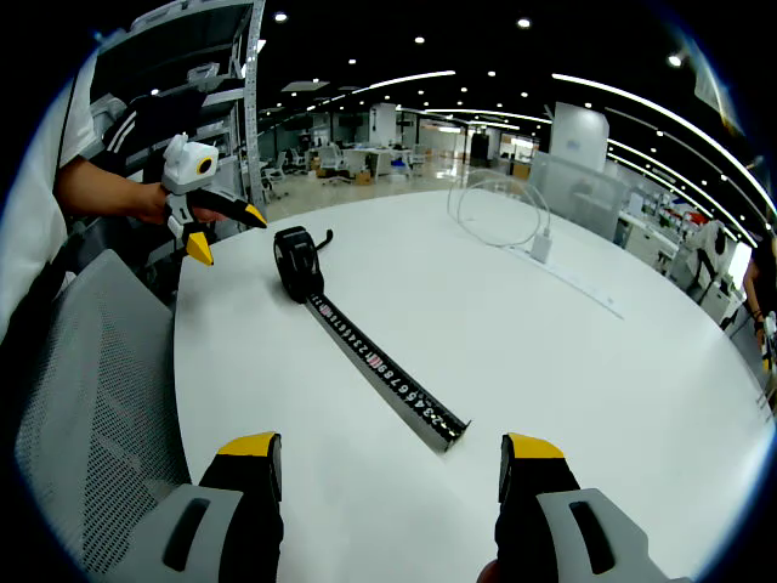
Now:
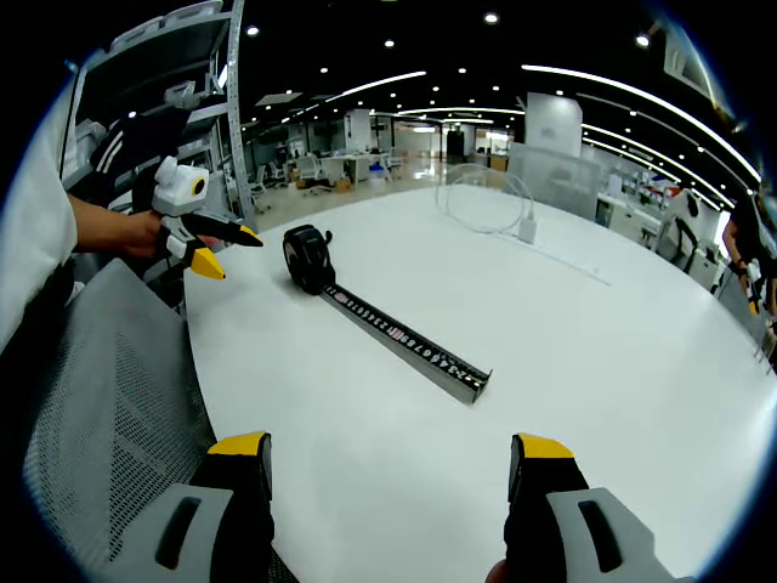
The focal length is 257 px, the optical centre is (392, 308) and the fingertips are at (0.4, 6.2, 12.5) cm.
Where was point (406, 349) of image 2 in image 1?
[381, 381]
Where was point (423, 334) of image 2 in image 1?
[402, 366]
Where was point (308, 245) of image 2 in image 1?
[296, 251]
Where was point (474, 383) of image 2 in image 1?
[449, 432]
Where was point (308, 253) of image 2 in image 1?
[295, 259]
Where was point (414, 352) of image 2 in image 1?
[390, 387]
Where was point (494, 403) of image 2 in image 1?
[471, 453]
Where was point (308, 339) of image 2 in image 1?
[285, 352]
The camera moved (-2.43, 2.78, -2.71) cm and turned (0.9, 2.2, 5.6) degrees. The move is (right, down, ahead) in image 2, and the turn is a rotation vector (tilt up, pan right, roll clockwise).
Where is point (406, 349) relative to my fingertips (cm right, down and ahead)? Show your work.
Match in image 1: (381, 381)
Lens distortion: small
Corrected for the turn = (381, 381) rotated by (-0.9, -2.2, -5.6) degrees = (378, 387)
Shift in y = 387 − 349 = 38 px
Pixels from centre = 387 − 308 = 79 px
Depth = (focal length × move down − pixels from centre × move ahead) / shift = (257 × 2.78 − 79 × (-2.71)) / 38 = (714.46 − (-214.09)) / 38 = 928.55 / 38 = 24.4 cm
Right of the camera = (x − centre x) × depth / focal length = (406 − 392) × 24.4 / 257 = 1.3 cm
Down from the camera = (y − centre y) × depth / focal length = (349 − 308) × 24.4 / 257 = 3.9 cm
Offset = (right, down, depth) − fingertips = (1.3, 3.9, 24.4) − (0.4, 6.2, 12.5) = (0.9, -2.3, 11.9) cm
Between the fingers? no
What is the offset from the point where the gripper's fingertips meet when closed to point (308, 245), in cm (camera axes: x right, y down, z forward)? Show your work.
Match in image 1: (296, 251)
Lens distortion: too large to triangulate
Estimated depth ≈ 31.1 cm
Right of the camera ≈ -10.8 cm
Down from the camera ≈ -8.1 cm
Offset = (right, down, depth) − fingertips = (-10.8, -8.1, 31.1) − (0.4, 6.2, 12.5) = (-11.2, -14.3, 18.6) cm
Between the fingers? no
